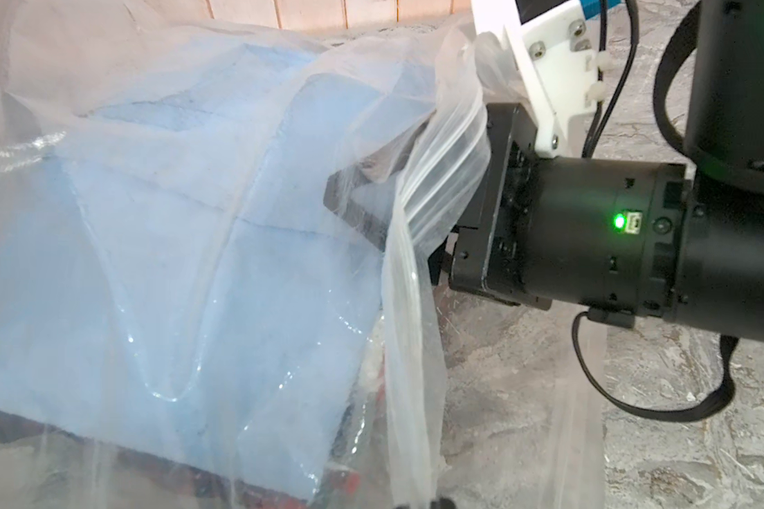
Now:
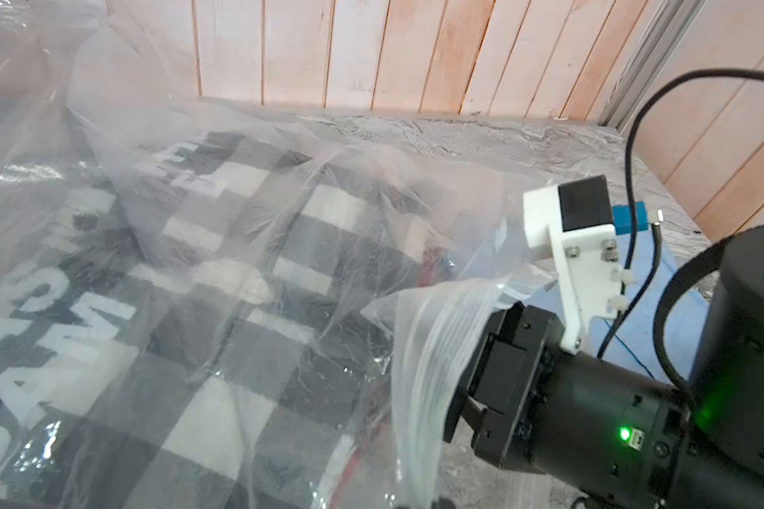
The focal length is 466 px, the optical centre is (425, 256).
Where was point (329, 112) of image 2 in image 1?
[352, 32]
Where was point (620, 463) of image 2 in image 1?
moved
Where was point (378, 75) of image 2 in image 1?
out of view
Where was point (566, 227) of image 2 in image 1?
moved
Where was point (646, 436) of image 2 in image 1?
moved
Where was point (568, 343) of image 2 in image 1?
moved
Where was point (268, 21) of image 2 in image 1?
out of view
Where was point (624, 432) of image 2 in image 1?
moved
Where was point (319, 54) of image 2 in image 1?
out of view
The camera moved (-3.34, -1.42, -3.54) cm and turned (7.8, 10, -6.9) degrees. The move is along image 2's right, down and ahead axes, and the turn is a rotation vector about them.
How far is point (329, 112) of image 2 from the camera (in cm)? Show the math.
Same point in image 1: (352, 32)
Lens distortion: small, but non-square pixels can throw off triangulation
Depth: about 58.3 cm
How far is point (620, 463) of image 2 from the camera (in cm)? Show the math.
Same point in image 1: it moved, so can't triangulate
Depth: about 18.3 cm
